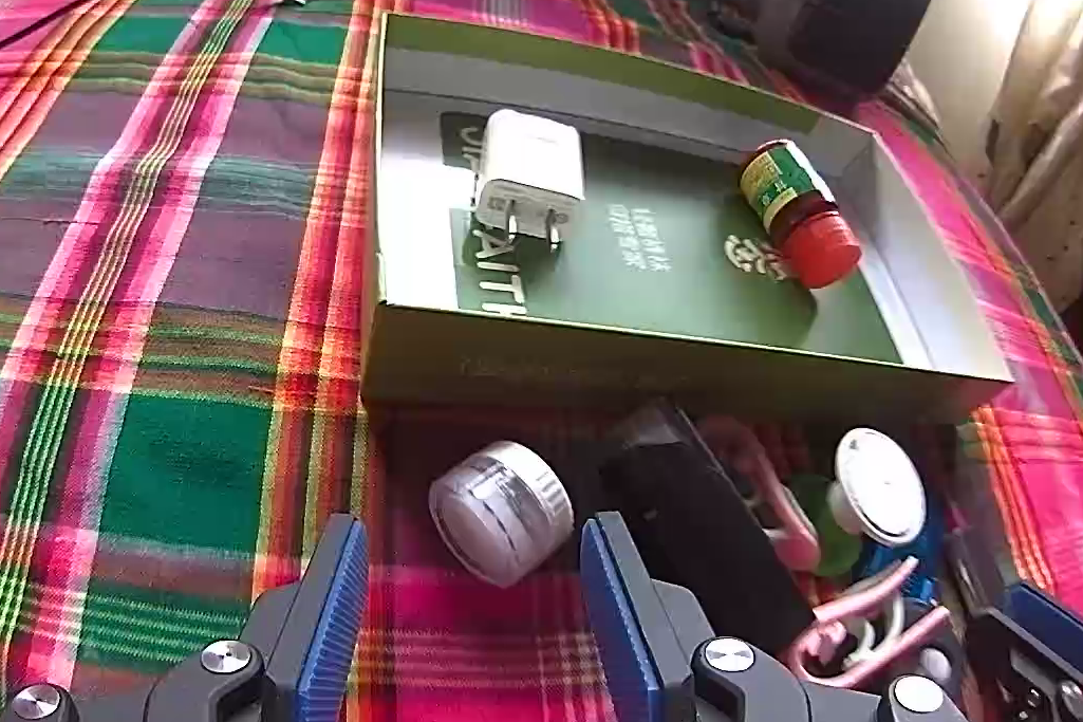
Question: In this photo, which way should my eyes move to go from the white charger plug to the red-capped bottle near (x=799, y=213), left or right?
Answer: right

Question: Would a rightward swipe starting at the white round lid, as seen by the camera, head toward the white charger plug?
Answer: no

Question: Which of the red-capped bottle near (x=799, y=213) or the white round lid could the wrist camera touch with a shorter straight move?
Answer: the white round lid

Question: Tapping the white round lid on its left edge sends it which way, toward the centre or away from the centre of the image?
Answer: away from the centre

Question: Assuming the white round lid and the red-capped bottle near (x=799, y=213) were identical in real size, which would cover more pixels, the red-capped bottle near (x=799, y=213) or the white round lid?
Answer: the white round lid

